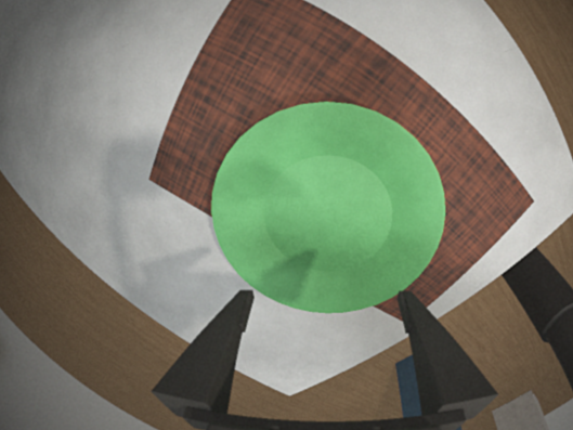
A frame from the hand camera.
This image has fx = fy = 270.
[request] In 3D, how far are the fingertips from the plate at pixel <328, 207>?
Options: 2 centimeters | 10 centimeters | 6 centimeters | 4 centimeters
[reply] 10 centimeters
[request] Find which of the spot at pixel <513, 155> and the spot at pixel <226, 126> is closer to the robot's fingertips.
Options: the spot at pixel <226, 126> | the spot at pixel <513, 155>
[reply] the spot at pixel <226, 126>
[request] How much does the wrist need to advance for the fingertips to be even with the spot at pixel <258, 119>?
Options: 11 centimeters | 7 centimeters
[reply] 11 centimeters
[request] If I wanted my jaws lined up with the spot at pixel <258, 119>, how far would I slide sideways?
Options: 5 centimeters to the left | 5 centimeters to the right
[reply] 5 centimeters to the left
